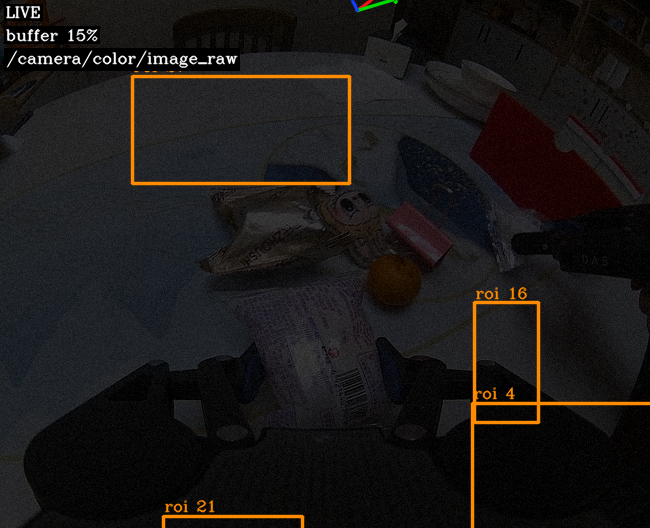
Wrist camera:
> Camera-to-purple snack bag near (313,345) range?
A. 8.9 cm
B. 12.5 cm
B.
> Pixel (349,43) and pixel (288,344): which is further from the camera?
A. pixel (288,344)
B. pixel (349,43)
B.
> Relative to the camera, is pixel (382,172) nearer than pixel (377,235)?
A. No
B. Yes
A.
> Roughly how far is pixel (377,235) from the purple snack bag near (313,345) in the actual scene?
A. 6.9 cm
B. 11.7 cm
B.
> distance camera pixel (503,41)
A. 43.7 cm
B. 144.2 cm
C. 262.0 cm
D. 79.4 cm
B.
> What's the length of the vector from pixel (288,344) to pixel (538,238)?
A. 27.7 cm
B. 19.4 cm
B.
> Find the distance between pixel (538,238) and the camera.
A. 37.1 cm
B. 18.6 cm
B.
